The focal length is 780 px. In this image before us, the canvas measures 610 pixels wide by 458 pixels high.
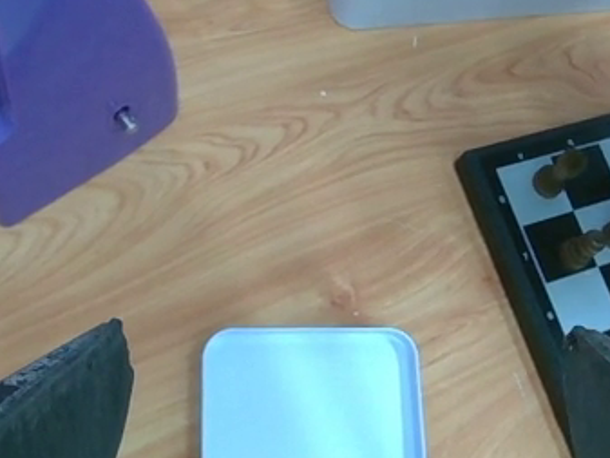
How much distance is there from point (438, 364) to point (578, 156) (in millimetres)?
122

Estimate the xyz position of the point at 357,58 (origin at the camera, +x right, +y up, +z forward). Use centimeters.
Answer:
(2.9, 9.2, 42.9)

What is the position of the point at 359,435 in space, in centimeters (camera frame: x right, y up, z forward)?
(2.5, -9.5, 35.8)

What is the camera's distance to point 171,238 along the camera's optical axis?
14.90 inches

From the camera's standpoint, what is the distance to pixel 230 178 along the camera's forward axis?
39.4 cm

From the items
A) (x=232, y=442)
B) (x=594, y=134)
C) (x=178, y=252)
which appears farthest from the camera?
(x=594, y=134)

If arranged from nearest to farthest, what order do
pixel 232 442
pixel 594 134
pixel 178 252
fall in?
pixel 232 442 → pixel 178 252 → pixel 594 134

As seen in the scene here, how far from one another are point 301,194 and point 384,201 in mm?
43

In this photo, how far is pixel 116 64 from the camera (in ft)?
1.073

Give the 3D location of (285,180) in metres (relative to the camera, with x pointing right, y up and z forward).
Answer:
(-0.009, 0.024, 0.398)

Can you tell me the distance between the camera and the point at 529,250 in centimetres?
38.8

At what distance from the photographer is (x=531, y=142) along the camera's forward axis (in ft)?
1.345

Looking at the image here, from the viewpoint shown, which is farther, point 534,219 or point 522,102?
point 522,102

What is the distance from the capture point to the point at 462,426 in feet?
1.215

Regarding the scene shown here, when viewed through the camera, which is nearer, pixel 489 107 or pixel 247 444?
pixel 247 444

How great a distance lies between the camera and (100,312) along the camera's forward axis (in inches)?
14.25

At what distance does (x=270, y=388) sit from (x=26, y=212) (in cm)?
13.8

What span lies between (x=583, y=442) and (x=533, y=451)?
25.6 centimetres

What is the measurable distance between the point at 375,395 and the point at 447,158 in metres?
0.135

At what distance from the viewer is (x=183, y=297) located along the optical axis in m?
0.370

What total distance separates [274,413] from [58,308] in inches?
4.25

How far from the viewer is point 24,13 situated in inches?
10.73

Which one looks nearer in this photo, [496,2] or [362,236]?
[362,236]
